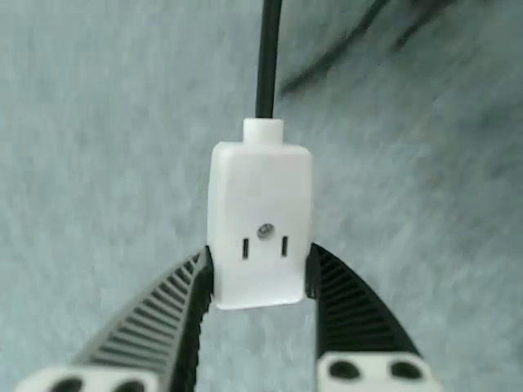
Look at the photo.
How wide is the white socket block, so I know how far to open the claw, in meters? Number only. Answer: 0.035
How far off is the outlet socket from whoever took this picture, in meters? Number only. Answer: 0.118
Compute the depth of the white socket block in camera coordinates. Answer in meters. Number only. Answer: 0.117
